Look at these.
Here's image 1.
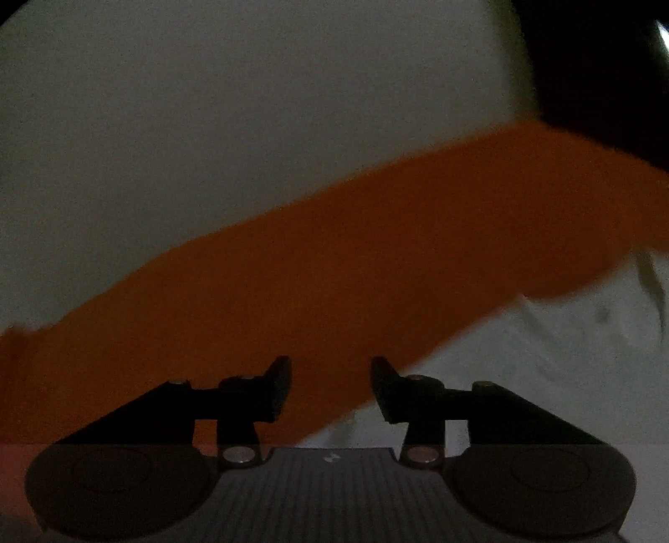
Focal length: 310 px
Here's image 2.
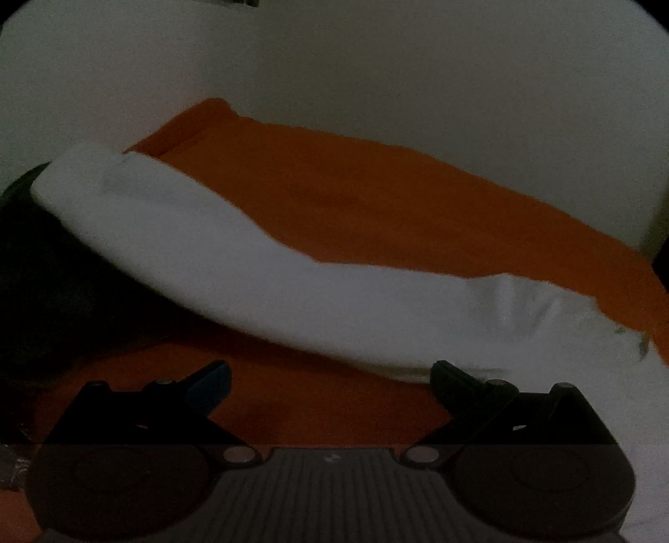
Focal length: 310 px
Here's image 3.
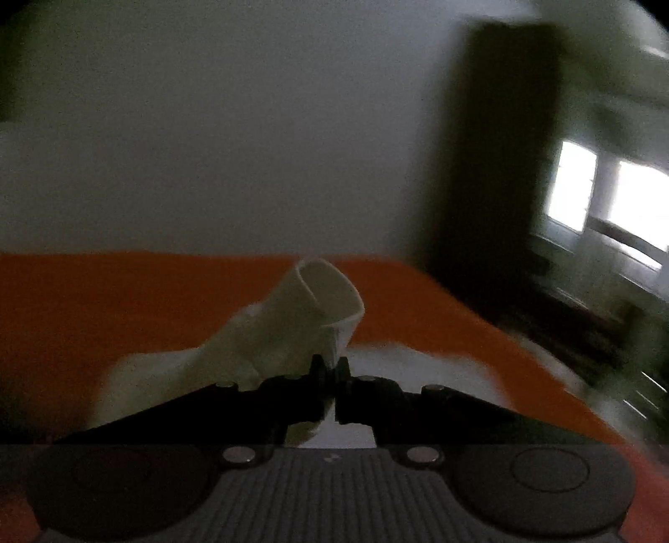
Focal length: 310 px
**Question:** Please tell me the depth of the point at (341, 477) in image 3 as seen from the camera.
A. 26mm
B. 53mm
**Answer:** B.

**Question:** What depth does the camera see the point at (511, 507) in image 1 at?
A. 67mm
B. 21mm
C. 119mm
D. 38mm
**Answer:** D.

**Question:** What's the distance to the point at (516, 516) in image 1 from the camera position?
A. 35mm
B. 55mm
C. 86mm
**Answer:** A.

